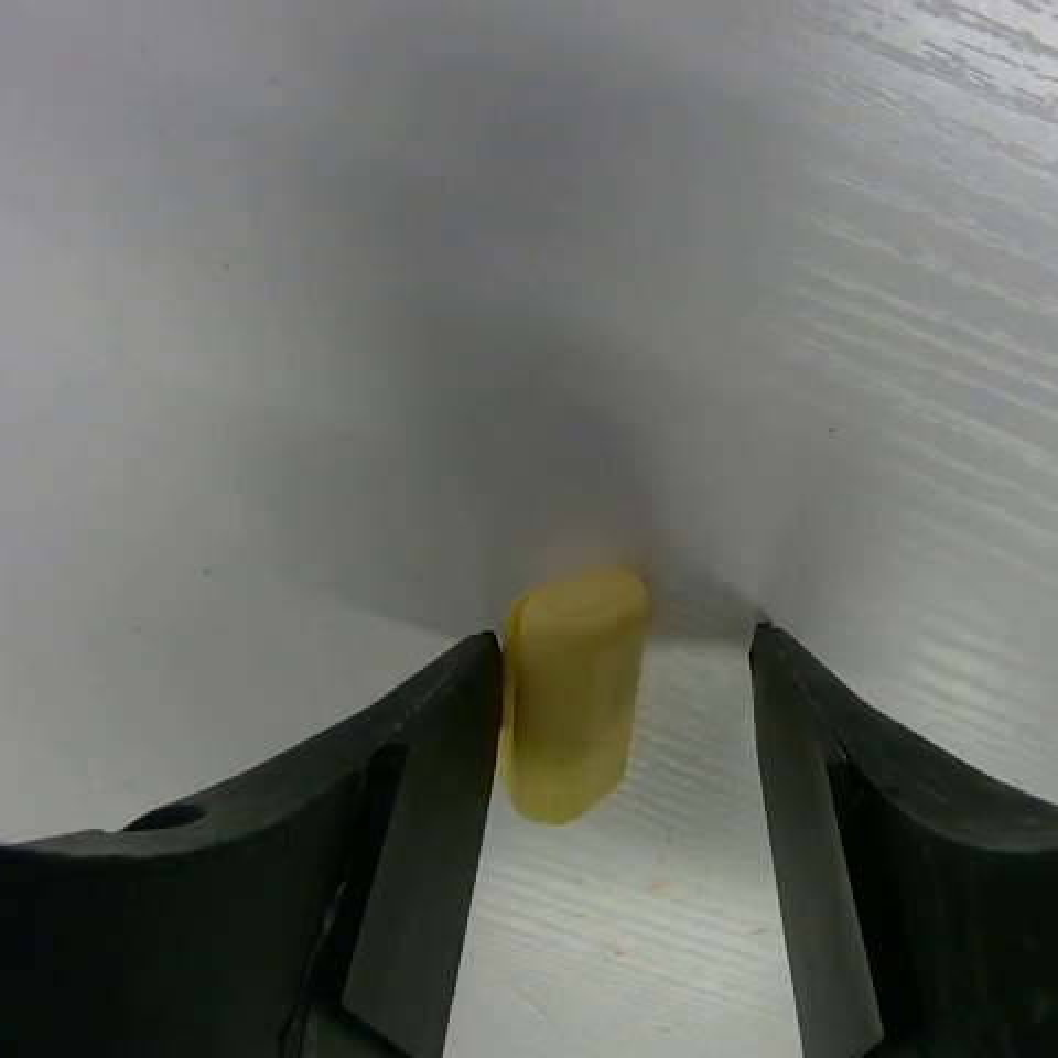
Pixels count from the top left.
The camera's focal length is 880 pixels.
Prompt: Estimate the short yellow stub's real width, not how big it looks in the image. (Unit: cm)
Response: About 2.2 cm.

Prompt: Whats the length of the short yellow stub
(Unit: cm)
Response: About 4.3 cm.

